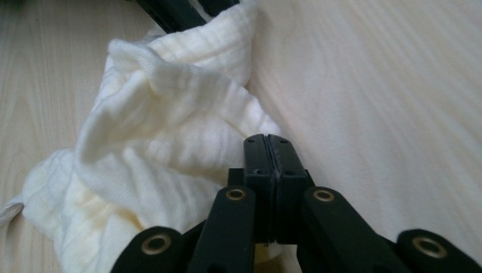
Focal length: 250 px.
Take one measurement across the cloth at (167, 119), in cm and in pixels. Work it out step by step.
True size ≈ 13.8 cm
Edges: (55, 250), (255, 17)
Size in pixels = √((255 − 55)² + (250 − 17)²) = 307 px
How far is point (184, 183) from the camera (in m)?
0.094
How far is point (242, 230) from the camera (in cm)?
5.7
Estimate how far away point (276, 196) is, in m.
0.078
